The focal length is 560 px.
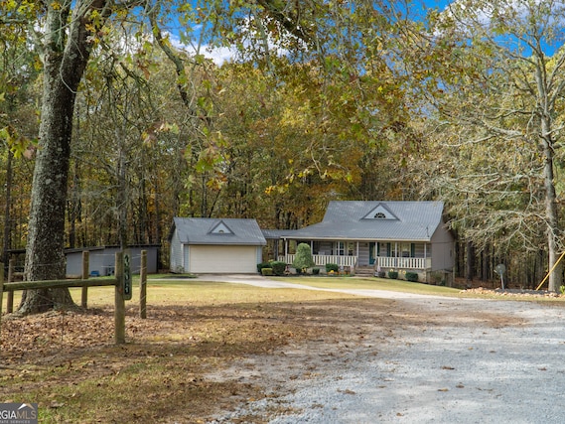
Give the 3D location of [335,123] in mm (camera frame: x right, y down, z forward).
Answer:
(797, -1337, 8472)

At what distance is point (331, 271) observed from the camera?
36.1m

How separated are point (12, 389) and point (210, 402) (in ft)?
6.67

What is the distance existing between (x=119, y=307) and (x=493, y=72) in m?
17.1

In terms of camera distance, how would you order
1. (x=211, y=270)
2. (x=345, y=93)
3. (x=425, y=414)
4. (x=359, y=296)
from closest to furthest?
(x=425, y=414), (x=345, y=93), (x=359, y=296), (x=211, y=270)

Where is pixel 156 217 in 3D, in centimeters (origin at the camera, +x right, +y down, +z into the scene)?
(-994, 47, 4439)

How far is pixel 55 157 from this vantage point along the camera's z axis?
1052 centimetres

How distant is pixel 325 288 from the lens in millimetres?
23535

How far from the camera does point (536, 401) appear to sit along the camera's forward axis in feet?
17.6

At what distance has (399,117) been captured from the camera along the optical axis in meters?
8.18

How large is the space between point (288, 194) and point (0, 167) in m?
20.2

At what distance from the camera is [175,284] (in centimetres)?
2372

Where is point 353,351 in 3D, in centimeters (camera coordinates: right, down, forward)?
(105, 205, 825)

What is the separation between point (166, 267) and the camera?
46450mm

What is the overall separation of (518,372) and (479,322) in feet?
16.5

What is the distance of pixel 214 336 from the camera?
8988 mm

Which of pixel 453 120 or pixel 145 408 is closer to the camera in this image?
pixel 145 408

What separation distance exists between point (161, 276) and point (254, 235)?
7.11m

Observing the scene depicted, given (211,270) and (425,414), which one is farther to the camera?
(211,270)

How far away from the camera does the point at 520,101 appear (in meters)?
23.1

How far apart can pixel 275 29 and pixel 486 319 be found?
750 centimetres

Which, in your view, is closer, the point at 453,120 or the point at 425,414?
the point at 425,414

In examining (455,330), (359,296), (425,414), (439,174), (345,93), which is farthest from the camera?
(439,174)
